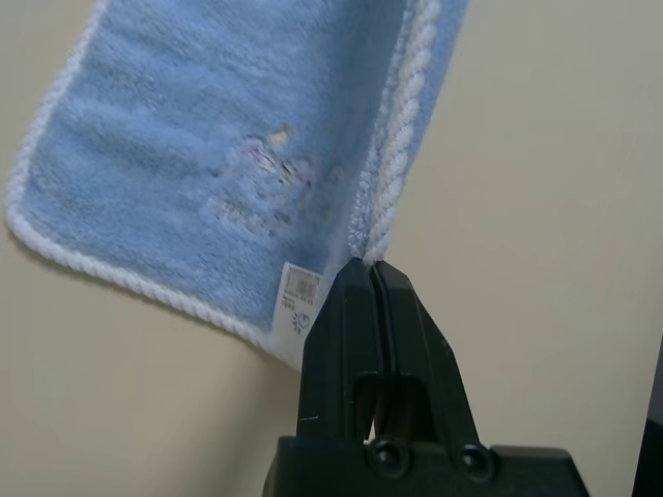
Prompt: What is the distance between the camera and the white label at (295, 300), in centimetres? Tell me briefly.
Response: Maybe 17.5 cm.

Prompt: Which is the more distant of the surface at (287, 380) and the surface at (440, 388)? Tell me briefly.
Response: It would be the surface at (287, 380).

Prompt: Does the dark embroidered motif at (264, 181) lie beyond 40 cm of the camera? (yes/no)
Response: No

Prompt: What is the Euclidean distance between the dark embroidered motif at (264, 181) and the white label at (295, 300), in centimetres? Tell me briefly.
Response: ~5.5 cm

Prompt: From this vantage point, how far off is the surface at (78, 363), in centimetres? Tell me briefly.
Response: About 17.0 cm from the camera.

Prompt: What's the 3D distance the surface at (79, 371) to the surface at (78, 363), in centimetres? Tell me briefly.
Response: 0.3 cm

